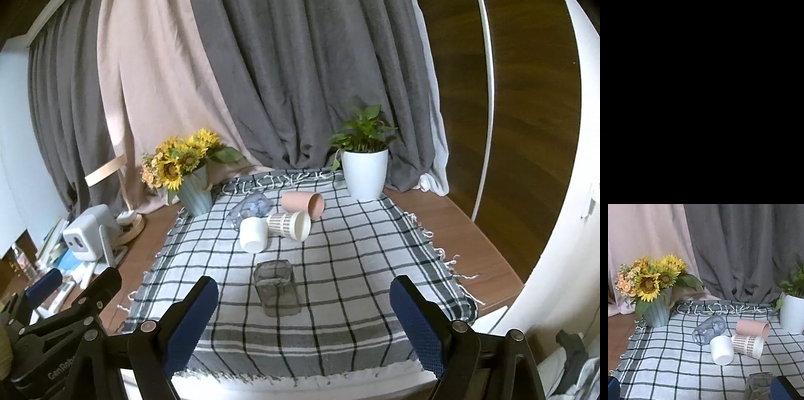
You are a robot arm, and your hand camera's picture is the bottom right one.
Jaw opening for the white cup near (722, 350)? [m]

about 0.064m

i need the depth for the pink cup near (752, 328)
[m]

about 0.588m

